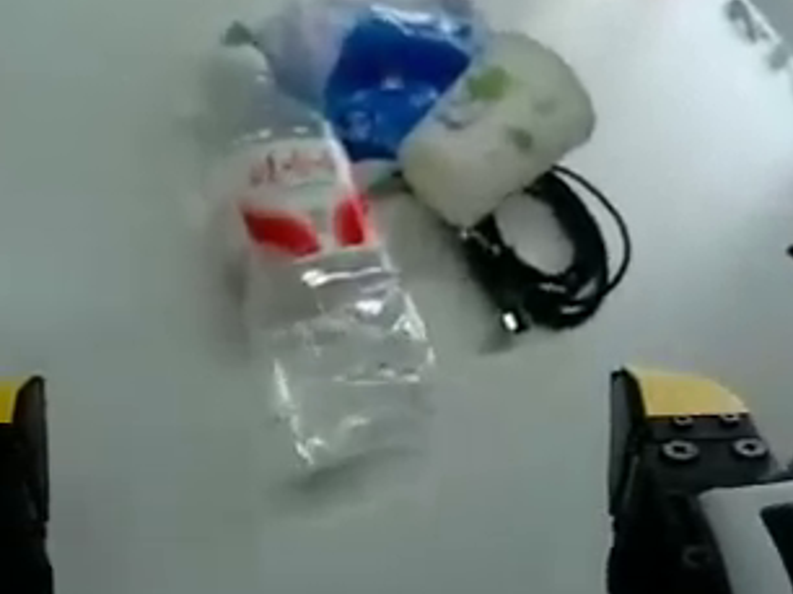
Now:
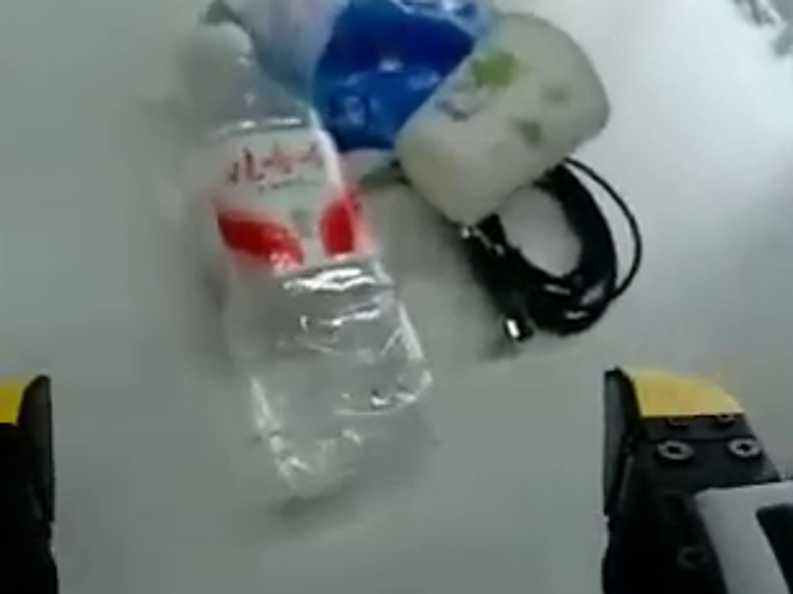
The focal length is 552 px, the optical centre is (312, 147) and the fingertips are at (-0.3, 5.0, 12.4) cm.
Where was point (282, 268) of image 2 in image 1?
[302, 257]
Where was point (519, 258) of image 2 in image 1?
[514, 257]
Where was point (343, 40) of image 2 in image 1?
[349, 60]
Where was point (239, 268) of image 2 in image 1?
[262, 258]
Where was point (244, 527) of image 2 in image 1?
[256, 508]
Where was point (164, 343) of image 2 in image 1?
[184, 336]
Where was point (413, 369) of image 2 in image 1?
[419, 353]
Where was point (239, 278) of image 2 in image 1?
[261, 267]
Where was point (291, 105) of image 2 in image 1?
[306, 116]
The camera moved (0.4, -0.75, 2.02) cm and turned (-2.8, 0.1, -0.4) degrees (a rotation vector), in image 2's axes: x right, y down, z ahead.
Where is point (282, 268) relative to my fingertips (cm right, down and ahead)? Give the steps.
Same point in image 1: (302, 257)
Lens distortion: small
With the camera's turn undone = (302, 257) rotated by (2.8, -0.1, 0.4) degrees = (300, 229)
Shift in y = 229 - 268 = -39 px
Pixels from centre = 229 - 147 = 82 px
Depth = (focal length * move down - pixels from centre * move ahead) / shift = (552 * (-0.75) - 82 * 2.02) / (-39) = (-414 - 165.64) / (-39) = -579.64 / (-39) = 14.9 cm
Right of the camera = (x - centre x) * depth / focal length = (282 - 312) * 14.9 / 552 = -0.8 cm
Down from the camera = (y - centre y) * depth / focal length = (268 - 147) * 14.9 / 552 = 3.3 cm
Offset = (right, down, depth) - fingertips = (-0.8, 3.3, 14.9) - (-0.3, 5.0, 12.4) = (-0.5, -1.7, 2.5) cm
Between the fingers? no
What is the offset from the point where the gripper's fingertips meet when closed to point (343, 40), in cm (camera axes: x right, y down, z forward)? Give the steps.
Same point in image 1: (349, 60)
Lens distortion: small
With the camera's turn undone = (349, 60) rotated by (2.8, -0.1, 0.4) degrees = (349, 32)
Shift in y = 32 - 40 = -8 px, too small to triangulate
Depth: about 24.8 cm
Right of the camera = (x - centre x) * depth / focal length = (343 - 312) * 24.8 / 552 = 1.4 cm
Down from the camera = (y - centre y) * depth / focal length = (40 - 147) * 24.8 / 552 = -4.8 cm
Offset = (right, down, depth) - fingertips = (1.4, -4.8, 24.8) - (-0.3, 5.0, 12.4) = (1.7, -9.8, 12.4) cm
Between the fingers? no
